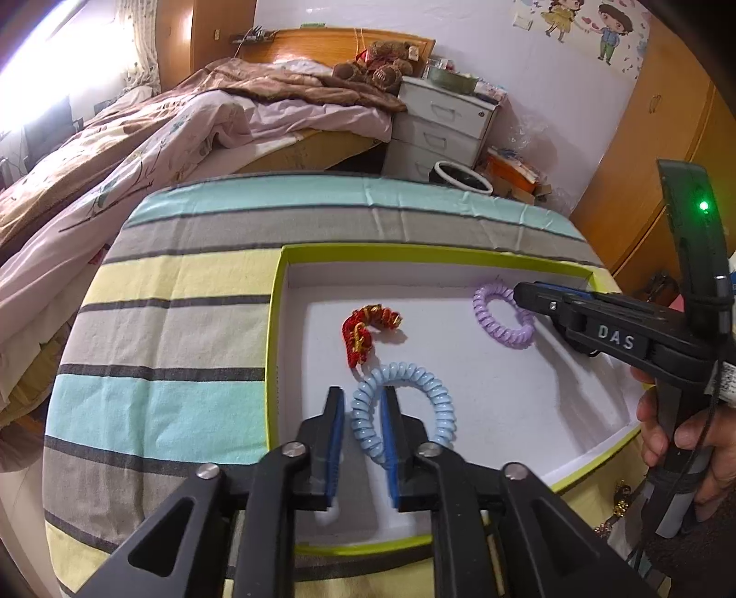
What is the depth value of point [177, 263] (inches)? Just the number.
6.8
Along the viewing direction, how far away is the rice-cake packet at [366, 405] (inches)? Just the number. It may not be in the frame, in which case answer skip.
skip
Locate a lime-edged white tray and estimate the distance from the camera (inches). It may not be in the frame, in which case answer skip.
[275, 331], 5.0 inches
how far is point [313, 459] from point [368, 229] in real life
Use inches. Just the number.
7.5
